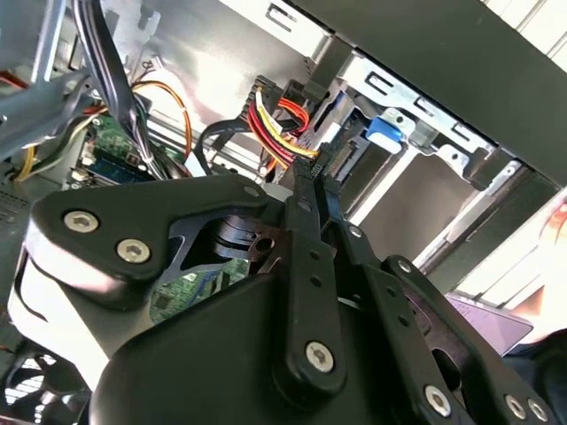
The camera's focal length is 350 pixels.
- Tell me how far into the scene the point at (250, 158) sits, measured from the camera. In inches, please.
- around 13.4 in
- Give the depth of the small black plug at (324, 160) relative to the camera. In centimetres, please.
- around 16.4 cm
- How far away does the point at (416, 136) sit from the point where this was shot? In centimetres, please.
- around 17.5 cm
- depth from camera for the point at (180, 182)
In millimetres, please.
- around 99 mm
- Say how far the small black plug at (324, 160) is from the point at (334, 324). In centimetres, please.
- around 10.2 cm
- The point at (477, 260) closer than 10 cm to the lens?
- no
